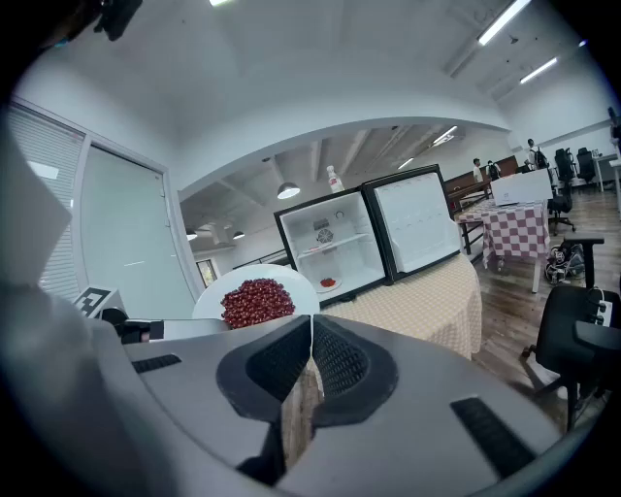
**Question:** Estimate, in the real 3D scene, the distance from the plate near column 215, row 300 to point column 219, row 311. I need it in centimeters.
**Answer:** Approximately 1.9 cm

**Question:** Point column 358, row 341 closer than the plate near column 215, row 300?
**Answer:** Yes

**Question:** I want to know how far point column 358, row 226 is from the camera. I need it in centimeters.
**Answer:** Approximately 76.6 cm

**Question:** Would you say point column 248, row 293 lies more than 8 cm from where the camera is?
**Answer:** Yes

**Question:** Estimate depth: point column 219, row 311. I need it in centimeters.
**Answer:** Approximately 15.3 cm

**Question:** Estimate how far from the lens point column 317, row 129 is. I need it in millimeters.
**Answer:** Approximately 1334 mm

